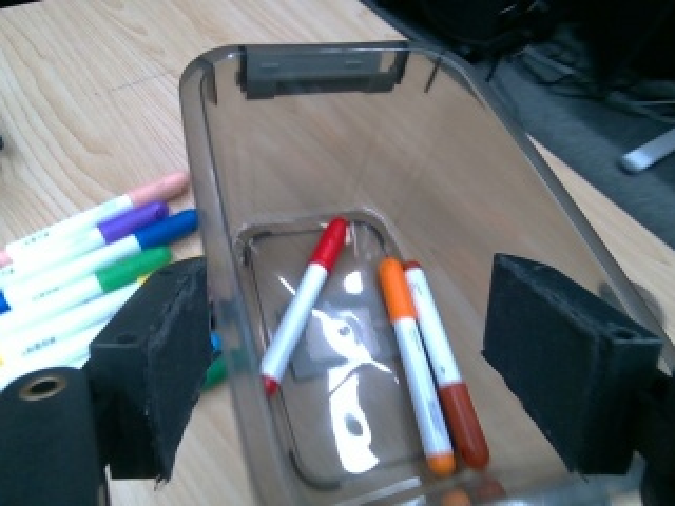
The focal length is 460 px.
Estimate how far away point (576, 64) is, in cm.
169.8
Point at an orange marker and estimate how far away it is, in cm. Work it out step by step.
Position in the image: (397, 300)
Endpoints: (386, 261), (445, 474)
Size in pixels = sqrt((445 - 386)^2 + (474 - 261)^2) = 221 px
True size ≈ 13.1 cm
Depth = focal length * true size / size in pixels = 460 * 13.1 / 221 = 27.3 cm
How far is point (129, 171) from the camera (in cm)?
34.4
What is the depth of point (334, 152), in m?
0.31
